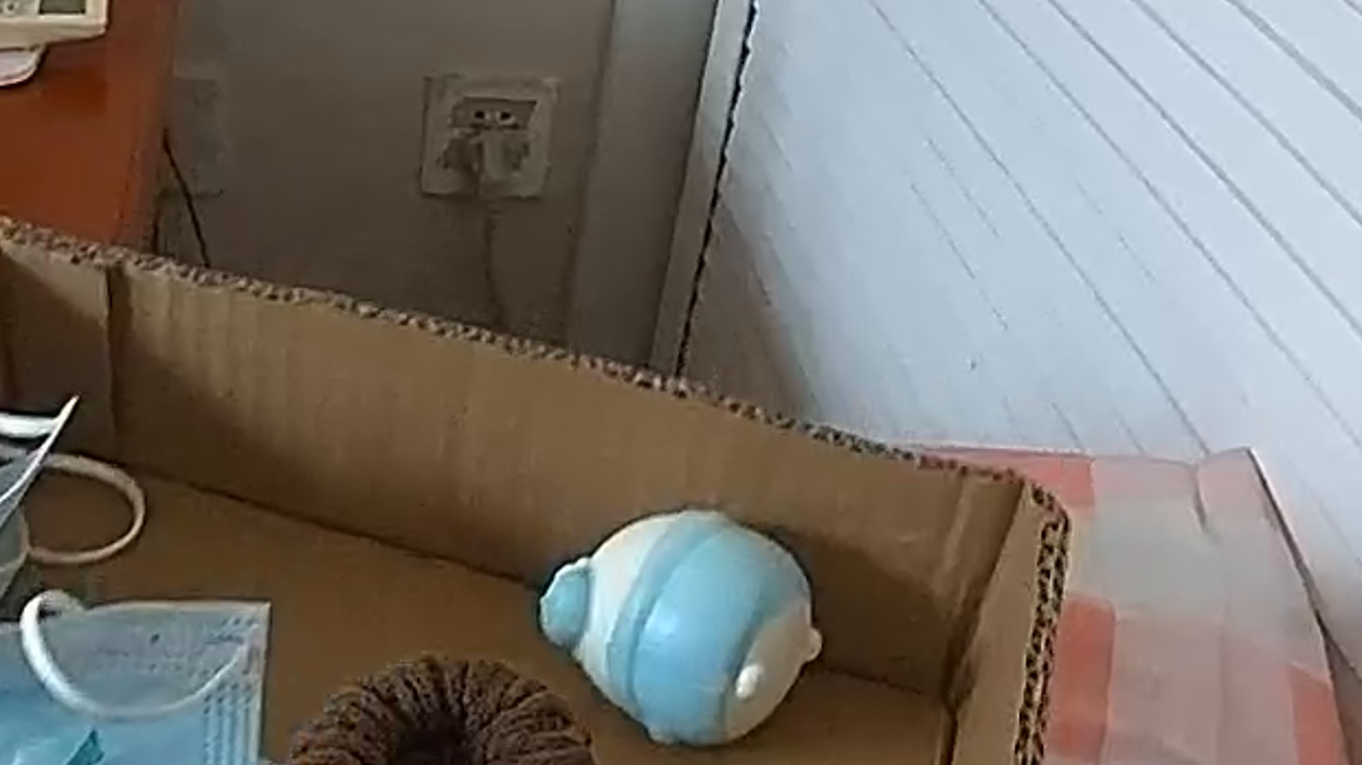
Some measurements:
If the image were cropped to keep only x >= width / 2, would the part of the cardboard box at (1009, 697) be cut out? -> no
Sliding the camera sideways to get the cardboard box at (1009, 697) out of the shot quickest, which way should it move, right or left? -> left
